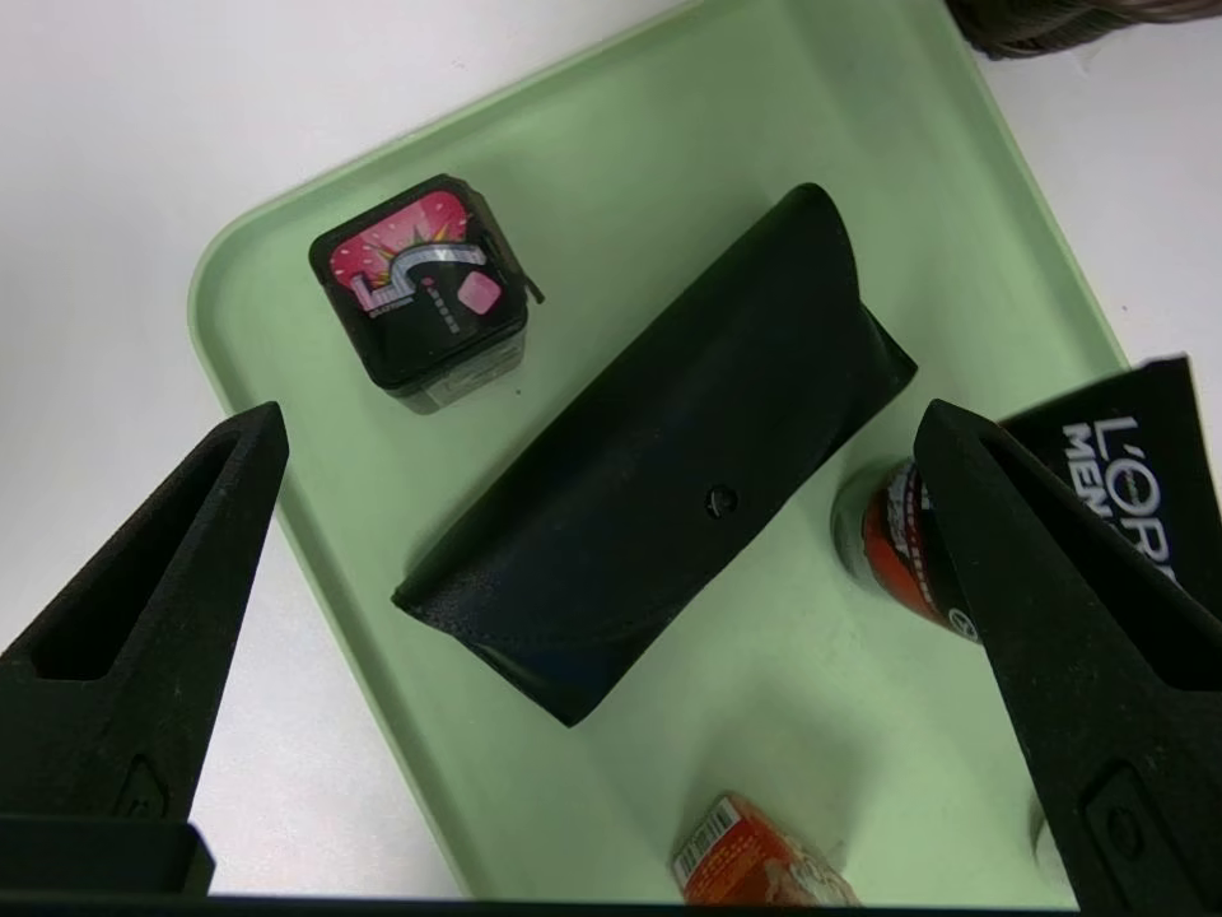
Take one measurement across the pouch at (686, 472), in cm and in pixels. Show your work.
Physical size ≈ 6.7 cm
Endpoints: (592, 381), (754, 538)
Apparent size = √((754 - 592)² + (538 - 381)²) = 226 px
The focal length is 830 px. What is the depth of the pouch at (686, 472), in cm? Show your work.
Distance = focal length · physical size / apparent size = 830 · 6.7 / 226 = 24.6 cm
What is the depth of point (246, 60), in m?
0.279
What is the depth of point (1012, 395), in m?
0.277
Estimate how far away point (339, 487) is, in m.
0.274
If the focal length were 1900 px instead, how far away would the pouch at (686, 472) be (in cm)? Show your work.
Distance = focal length · physical size / apparent size = 1900 · 6.7 / 226 = 56.3 cm
